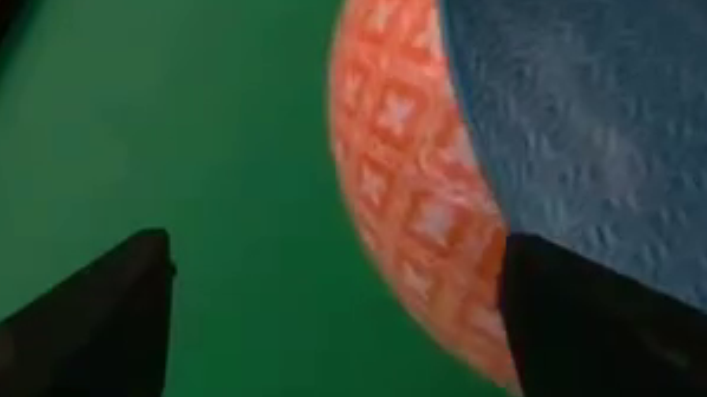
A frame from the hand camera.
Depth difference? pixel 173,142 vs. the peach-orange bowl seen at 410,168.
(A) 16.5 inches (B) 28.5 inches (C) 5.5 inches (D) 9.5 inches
D
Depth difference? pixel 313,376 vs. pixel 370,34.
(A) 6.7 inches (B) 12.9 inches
A
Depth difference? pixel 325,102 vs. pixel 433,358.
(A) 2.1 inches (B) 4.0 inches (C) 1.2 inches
A
